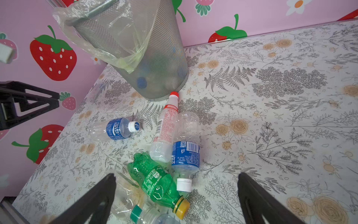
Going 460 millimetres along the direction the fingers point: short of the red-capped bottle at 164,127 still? No.
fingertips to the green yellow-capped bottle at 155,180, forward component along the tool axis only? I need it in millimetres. About 107 millimetres.
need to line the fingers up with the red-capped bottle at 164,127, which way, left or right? Left.
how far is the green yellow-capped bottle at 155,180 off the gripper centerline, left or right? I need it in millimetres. 42 millimetres to the left.
